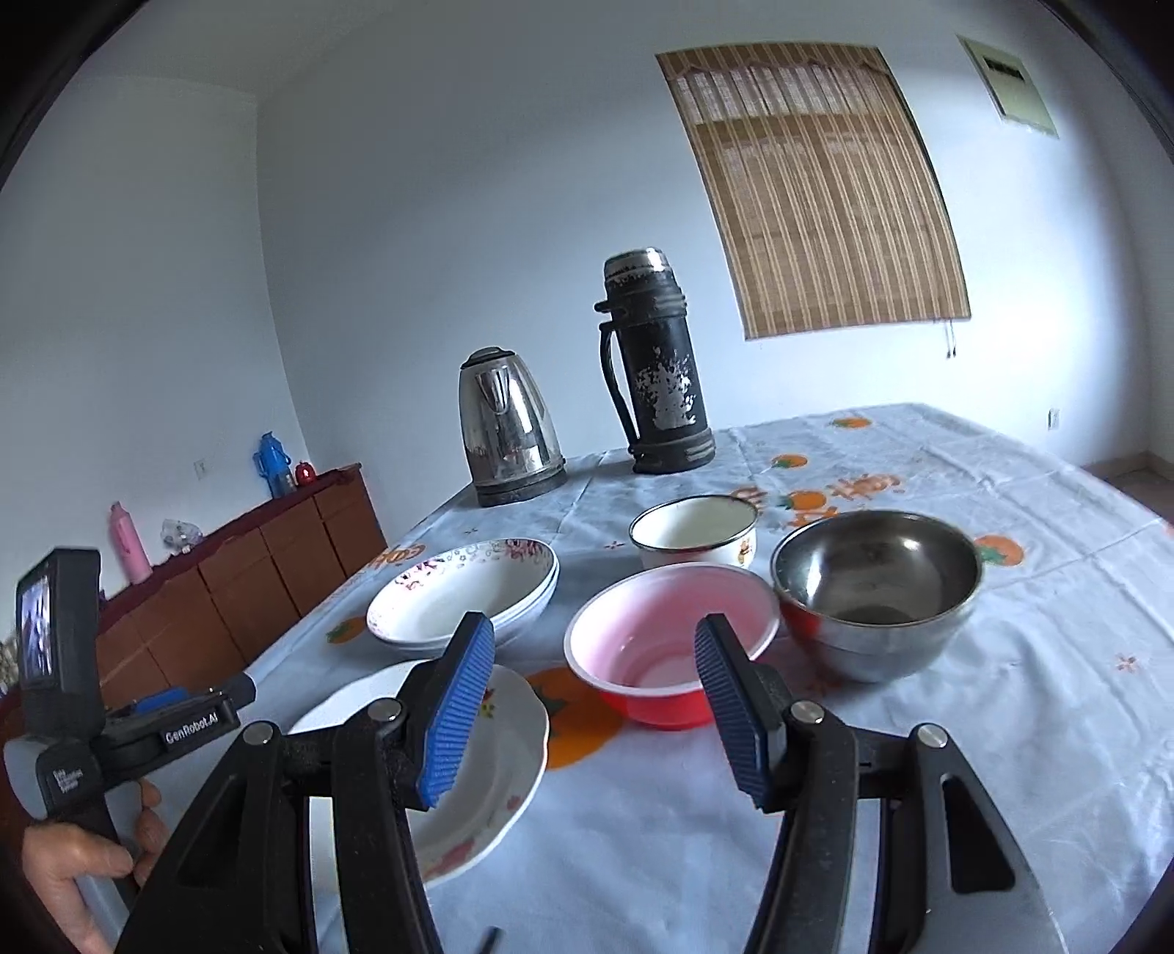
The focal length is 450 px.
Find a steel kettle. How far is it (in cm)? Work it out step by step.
Location: (511, 445)
Edge pixels: (463, 436), (547, 411)
Size in pixels = sqrt((547 - 463)^2 + (436 - 411)^2) = 88 px
Physical size: about 14.6 cm
Depth = focal length * physical size / size in pixels = 450 * 14.6 / 88 = 74.7 cm
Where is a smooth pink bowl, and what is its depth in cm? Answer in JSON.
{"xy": [629, 643], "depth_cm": 27.4}
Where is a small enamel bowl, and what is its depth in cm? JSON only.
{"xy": [711, 528], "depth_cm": 39.2}
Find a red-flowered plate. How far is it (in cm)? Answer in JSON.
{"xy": [503, 763], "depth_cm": 20.5}
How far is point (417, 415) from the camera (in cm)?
219.8
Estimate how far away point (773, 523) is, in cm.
42.2
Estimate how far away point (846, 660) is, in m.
0.185
